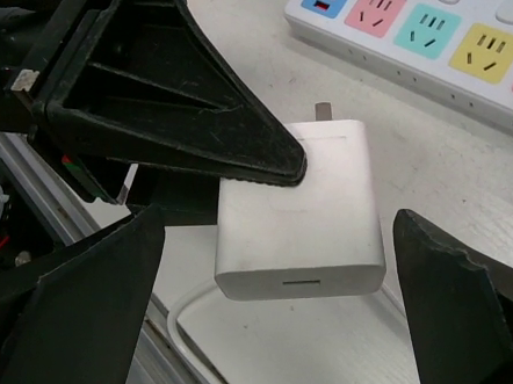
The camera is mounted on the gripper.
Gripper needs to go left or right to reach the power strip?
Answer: right
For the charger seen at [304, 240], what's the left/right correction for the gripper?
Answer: 0.009 metres to the right
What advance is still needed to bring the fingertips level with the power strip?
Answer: 0.157 metres
